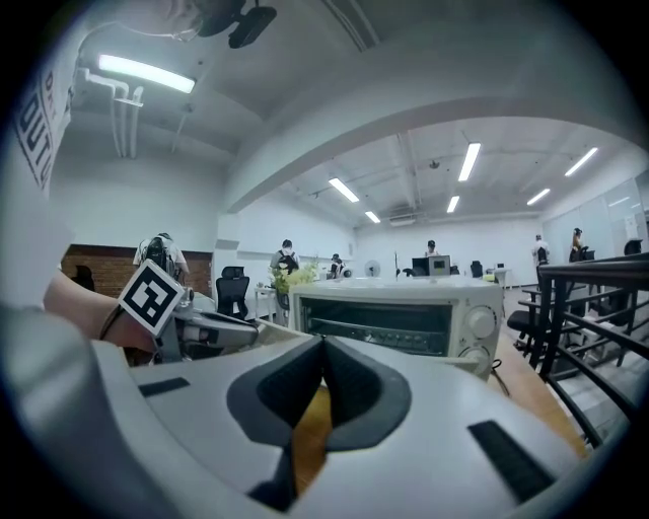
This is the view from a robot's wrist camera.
Between the surface at (271, 297) and the surface at (239, 285), the one closer to the camera is the surface at (239, 285).
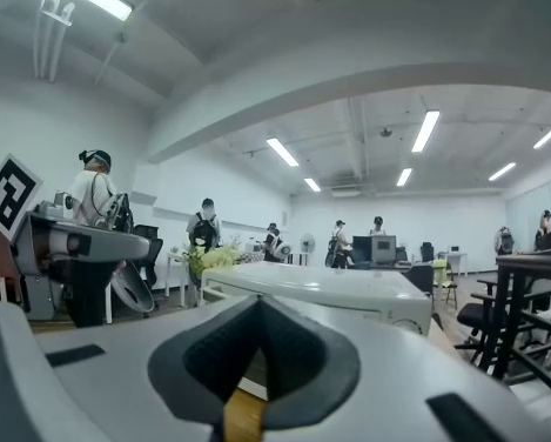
Between the surface at (174, 185) and the surface at (302, 162), the one closer to the camera is the surface at (174, 185).
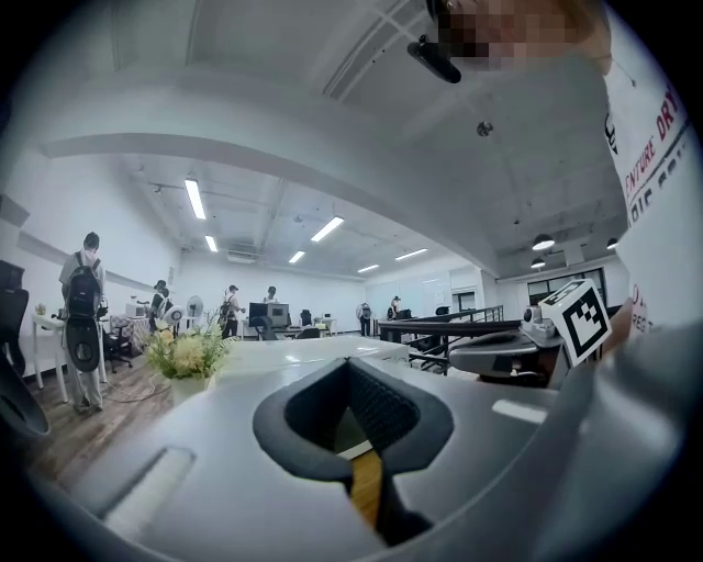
Between the surface at (379, 349) and the surface at (408, 325), the one closer to the camera is the surface at (379, 349).
